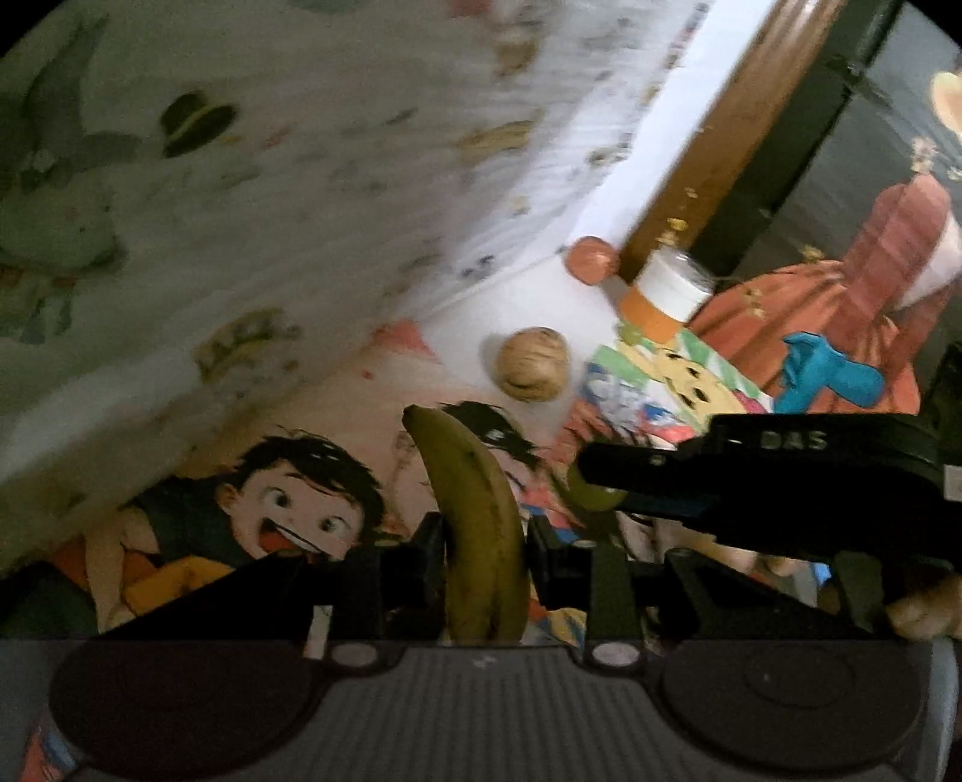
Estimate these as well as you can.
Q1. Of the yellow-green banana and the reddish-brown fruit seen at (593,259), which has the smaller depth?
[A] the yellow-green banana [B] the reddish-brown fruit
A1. A

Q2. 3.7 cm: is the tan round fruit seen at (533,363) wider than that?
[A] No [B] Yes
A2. B

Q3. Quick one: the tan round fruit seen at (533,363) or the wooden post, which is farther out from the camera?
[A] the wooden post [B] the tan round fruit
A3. A

